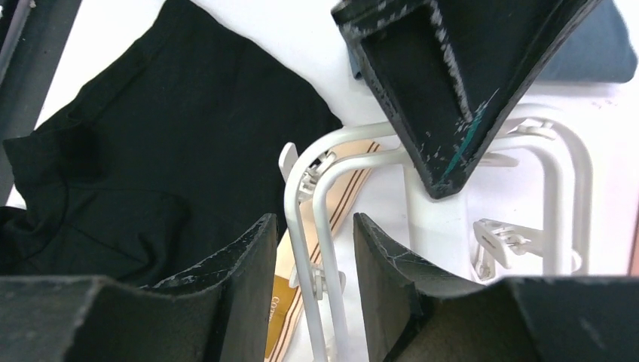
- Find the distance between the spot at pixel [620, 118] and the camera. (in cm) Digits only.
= 29.9
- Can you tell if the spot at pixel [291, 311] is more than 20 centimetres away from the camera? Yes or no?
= Yes
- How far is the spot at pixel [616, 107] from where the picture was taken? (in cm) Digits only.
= 30.0
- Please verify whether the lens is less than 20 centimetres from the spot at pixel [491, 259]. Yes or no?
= No
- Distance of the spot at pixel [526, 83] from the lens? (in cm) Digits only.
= 10.0
